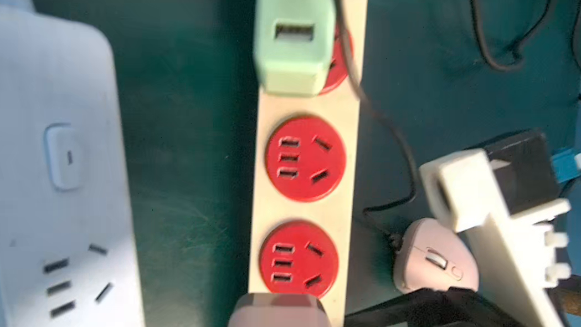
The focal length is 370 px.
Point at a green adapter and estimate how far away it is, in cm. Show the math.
Pixel: (296, 9)
Opposite edges: (256, 8), (335, 13)
Size in the image = √((335 − 256)² + (13 − 8)²) = 79 px
Real size ≈ 2.9 cm
Distance from the camera = focal length × real size ÷ size in the image = 370 × 2.9 ÷ 79 = 13.6 cm
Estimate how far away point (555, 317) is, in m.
0.159
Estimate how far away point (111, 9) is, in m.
0.146
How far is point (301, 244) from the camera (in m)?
0.159
